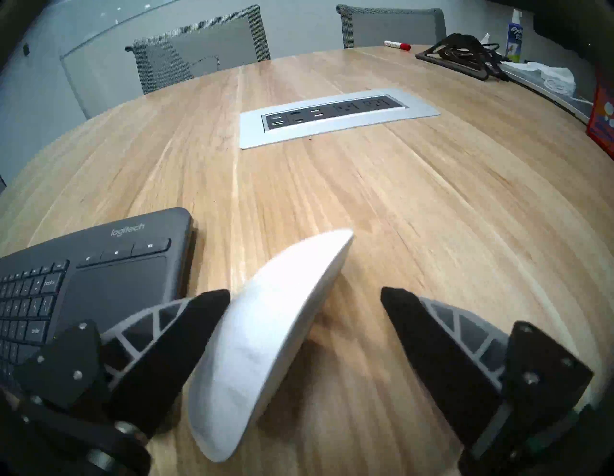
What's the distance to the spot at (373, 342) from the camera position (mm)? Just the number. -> 104
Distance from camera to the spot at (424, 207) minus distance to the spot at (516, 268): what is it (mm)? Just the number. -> 42
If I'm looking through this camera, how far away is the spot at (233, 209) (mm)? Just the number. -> 183
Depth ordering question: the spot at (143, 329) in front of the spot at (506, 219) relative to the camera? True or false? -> true
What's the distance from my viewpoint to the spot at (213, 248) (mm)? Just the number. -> 156
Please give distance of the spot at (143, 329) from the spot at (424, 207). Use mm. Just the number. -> 172
